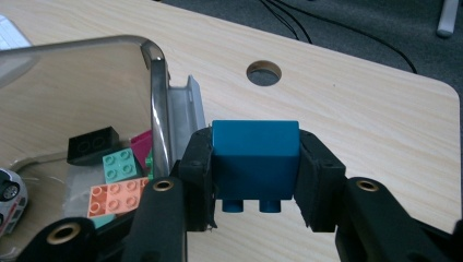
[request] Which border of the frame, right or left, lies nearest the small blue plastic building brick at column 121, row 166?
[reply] left
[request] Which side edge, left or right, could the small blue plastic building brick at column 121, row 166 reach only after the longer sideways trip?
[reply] right
